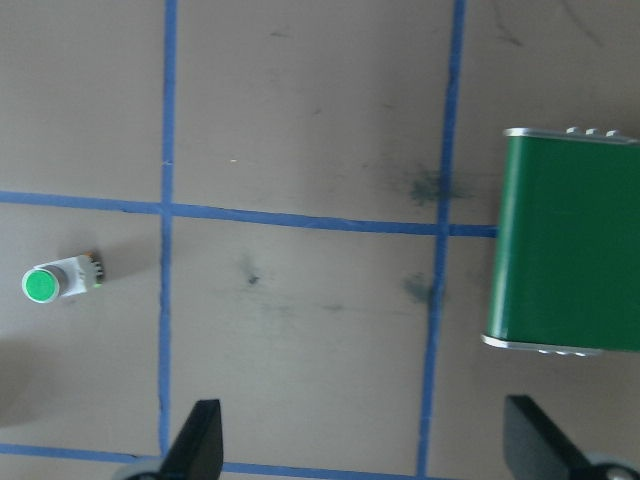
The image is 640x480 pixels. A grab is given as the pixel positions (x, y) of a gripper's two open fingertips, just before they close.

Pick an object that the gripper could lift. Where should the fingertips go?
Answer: [[53, 249], [76, 307]]

